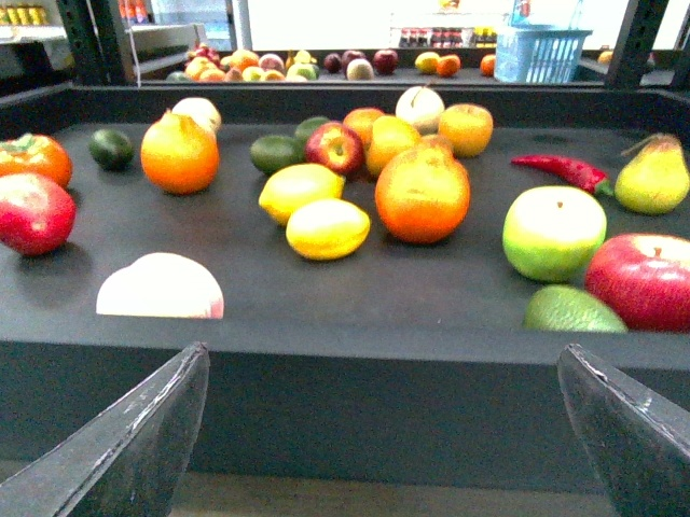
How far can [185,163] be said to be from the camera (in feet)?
1.731

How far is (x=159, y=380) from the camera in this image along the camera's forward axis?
82 mm

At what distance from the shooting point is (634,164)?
0.495 meters

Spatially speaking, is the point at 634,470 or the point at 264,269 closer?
the point at 634,470

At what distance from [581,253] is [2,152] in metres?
0.630

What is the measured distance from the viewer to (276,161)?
1.851 feet

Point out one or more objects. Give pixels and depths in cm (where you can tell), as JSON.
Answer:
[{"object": "shelf", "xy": [345, 414]}, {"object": "big orange", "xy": [421, 194], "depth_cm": 39.8}, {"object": "pale peach", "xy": [160, 289]}, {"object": "lemon", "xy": [329, 228], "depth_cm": 39.5}]

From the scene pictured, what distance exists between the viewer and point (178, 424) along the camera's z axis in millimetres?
84

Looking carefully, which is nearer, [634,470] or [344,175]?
[634,470]

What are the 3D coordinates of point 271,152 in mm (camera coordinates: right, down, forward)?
(-98, -147, 565)

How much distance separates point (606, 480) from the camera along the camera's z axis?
8.5 cm

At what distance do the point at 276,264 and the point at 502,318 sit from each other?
20.6cm

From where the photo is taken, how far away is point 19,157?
1.670ft

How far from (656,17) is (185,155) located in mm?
990

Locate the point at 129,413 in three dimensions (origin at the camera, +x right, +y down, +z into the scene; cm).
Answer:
(-3.7, 2.6, 7.3)

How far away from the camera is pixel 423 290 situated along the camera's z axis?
1.205 ft
